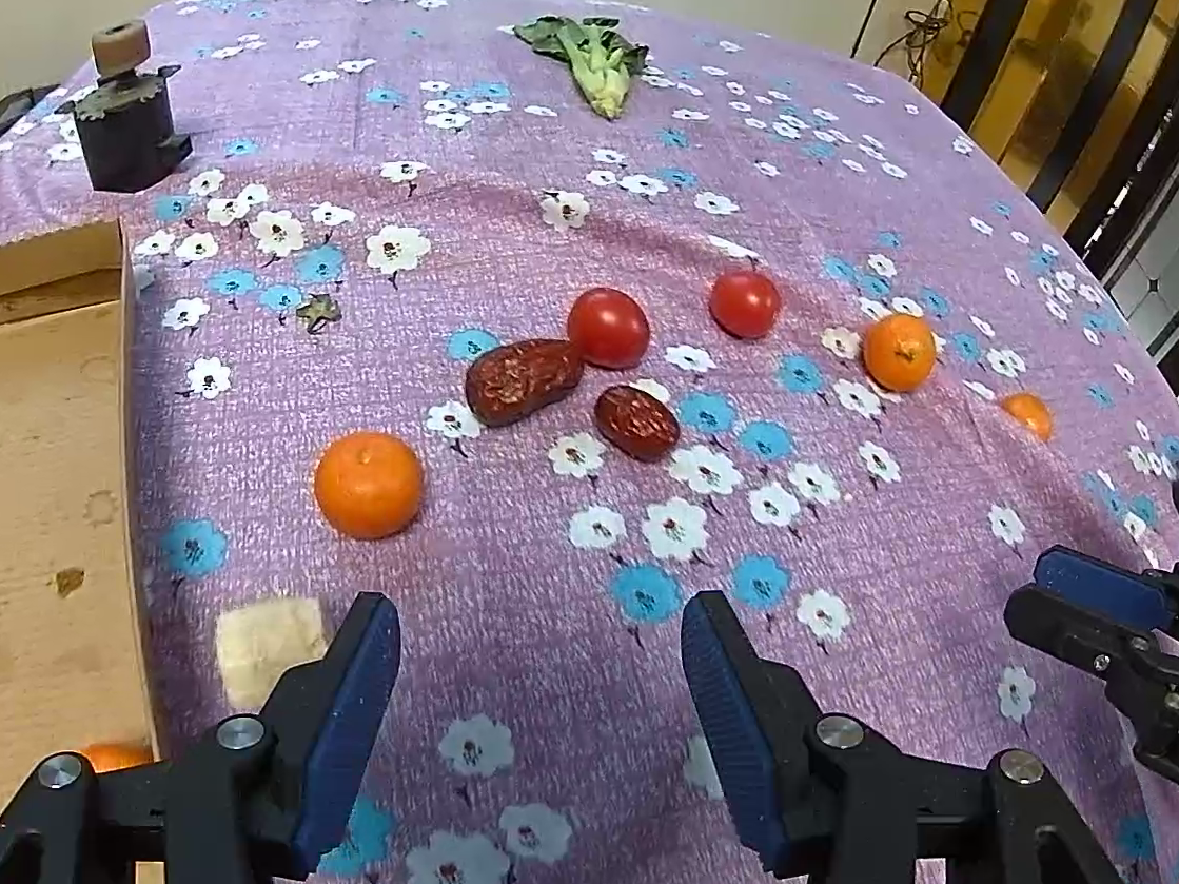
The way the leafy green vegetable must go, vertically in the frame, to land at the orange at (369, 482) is down.
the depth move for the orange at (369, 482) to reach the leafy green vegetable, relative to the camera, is farther
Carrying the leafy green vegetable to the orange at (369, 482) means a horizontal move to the left in the frame.
